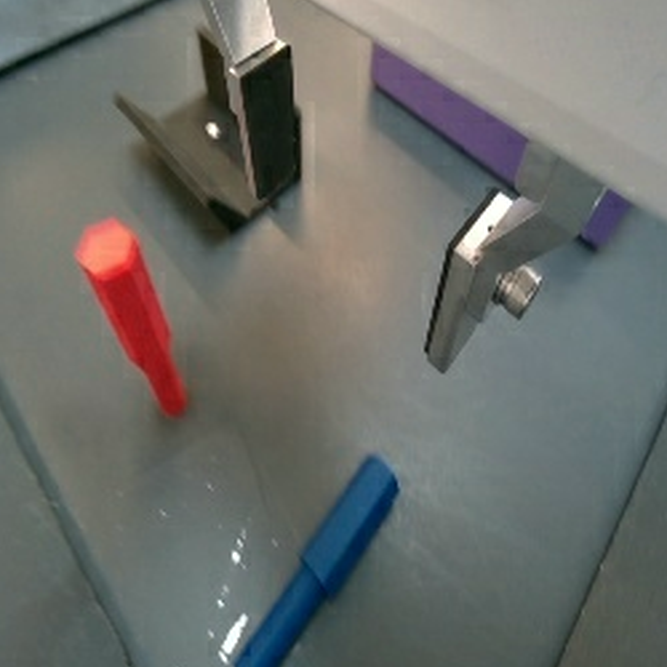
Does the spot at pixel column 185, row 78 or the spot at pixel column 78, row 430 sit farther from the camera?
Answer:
the spot at pixel column 185, row 78
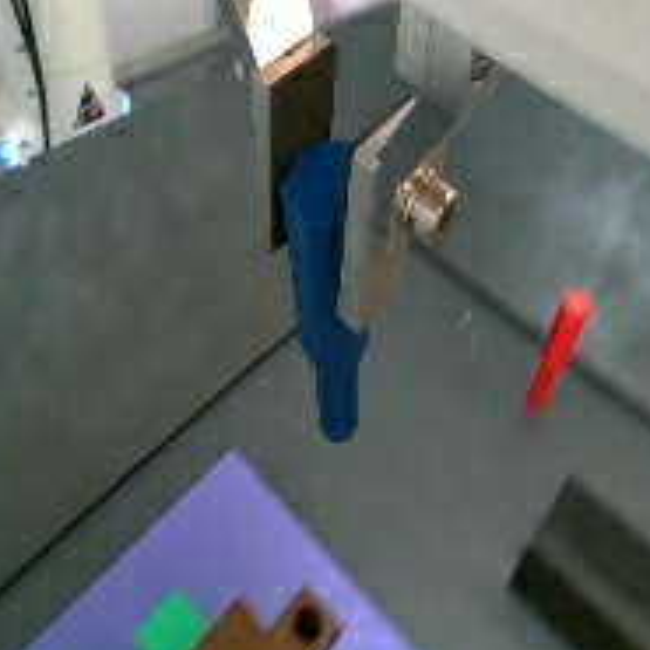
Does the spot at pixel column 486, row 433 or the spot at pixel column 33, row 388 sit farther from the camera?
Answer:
the spot at pixel column 486, row 433
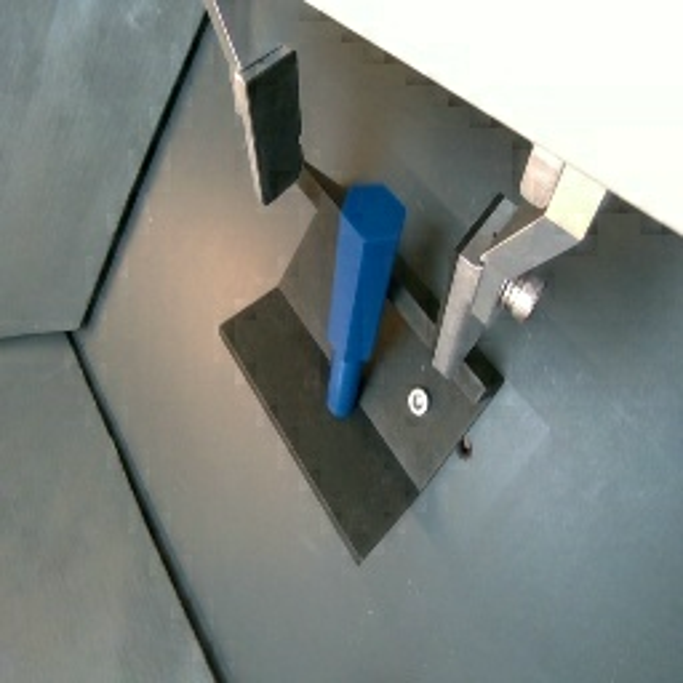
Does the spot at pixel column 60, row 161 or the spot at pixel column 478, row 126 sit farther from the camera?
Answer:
the spot at pixel column 60, row 161
